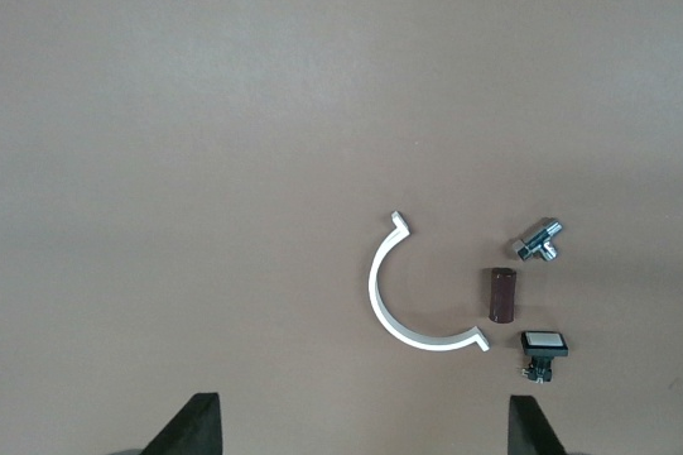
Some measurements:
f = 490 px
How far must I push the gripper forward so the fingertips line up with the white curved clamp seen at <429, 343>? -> ~42.7cm
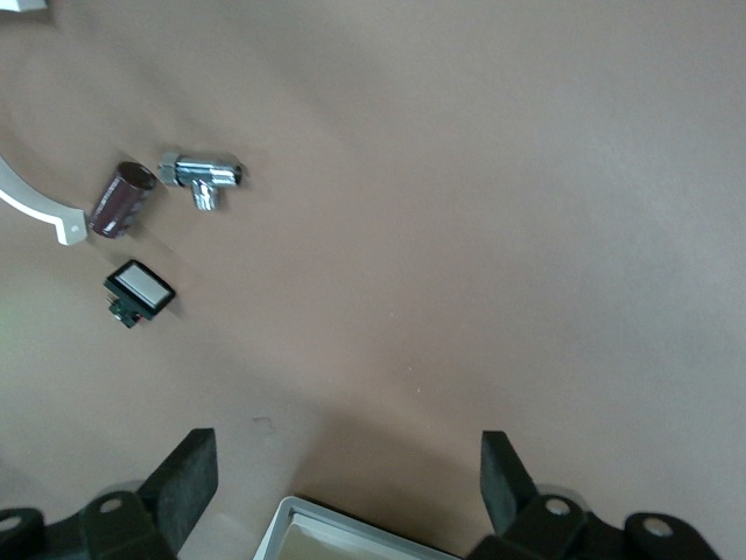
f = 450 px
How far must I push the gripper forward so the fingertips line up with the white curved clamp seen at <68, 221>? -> ~22.0cm
